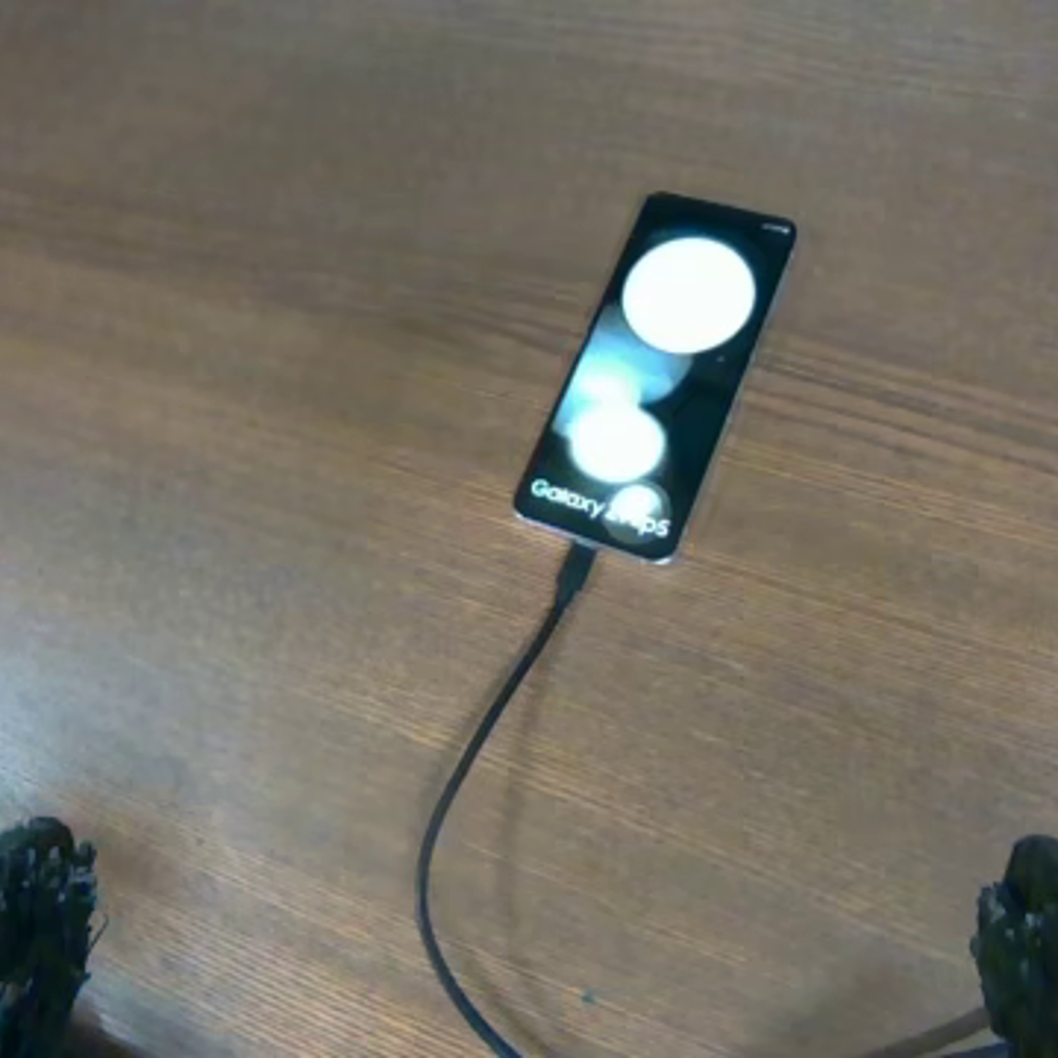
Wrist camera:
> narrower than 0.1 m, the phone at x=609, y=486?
Yes.
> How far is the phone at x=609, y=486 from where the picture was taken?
Approximately 395 mm.
